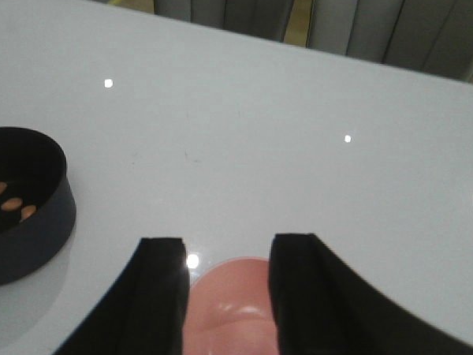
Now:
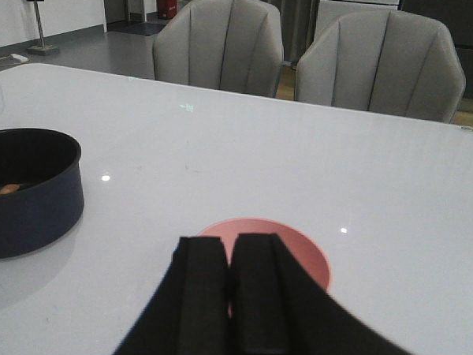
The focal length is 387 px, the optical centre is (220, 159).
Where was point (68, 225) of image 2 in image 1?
[61, 241]
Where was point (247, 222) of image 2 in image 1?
[248, 258]
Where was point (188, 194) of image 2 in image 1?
[187, 193]
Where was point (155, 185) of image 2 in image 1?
[152, 180]
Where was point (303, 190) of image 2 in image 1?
[311, 186]
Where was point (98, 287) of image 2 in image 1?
hidden
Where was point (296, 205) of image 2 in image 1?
[302, 208]
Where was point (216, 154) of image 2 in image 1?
[218, 133]
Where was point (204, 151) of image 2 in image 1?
[205, 128]
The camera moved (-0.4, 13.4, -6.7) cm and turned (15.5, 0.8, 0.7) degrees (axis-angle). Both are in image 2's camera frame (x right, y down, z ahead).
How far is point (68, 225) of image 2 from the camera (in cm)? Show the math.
In image 1: (61, 241)
Lens distortion: small
Without the rotation = (61, 241) rotated by (-15.5, -0.8, -0.7) degrees = (40, 363)
Parallax in y = 363 − 225 = 138 px
Pixels from centre = 363 − 159 = 204 px
Depth = (focal length × move down − pixels from centre × move ahead) ÷ parallax = (387 × 13.4 − 204 × (-6.7)) ÷ 138 = (5185.8 − (-1366.8)) ÷ 138 = 6552.6 ÷ 138 = 47.5 cm
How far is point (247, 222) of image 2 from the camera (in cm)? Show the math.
In image 1: (248, 258)
Lens distortion: small
Without the rotation = (248, 258) rotated by (-15.5, -0.8, -0.7) degrees = (248, 381)
Parallax in y = 381 − 222 = 159 px
Pixels from centre = 381 − 159 = 222 px
Depth = (focal length × move down − pixels from centre × move ahead) ÷ parallax = (387 × 13.4 − 222 × (-6.7)) ÷ 159 = (5185.8 − (-1487.4)) ÷ 159 = 6673.2 ÷ 159 = 42.0 cm
